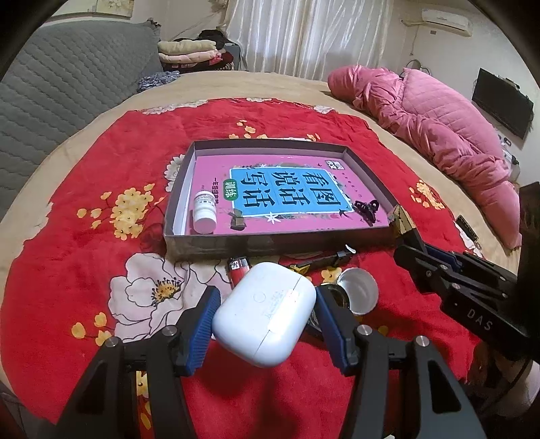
(1) Which is nearest the camera out of the spot at 323,227 and the spot at 208,361?
[A] the spot at 208,361 [B] the spot at 323,227
Solution: [A] the spot at 208,361
(2) how far away is the spot at 255,280 from the spot at 279,248
[A] 3 centimeters [B] 10 centimeters [C] 6 centimeters [D] 2 centimeters
Solution: [B] 10 centimeters
(3) ok so the spot at 397,252 and the spot at 255,280, which one is further away from the camera in this shot
[A] the spot at 255,280 [B] the spot at 397,252
Solution: [B] the spot at 397,252
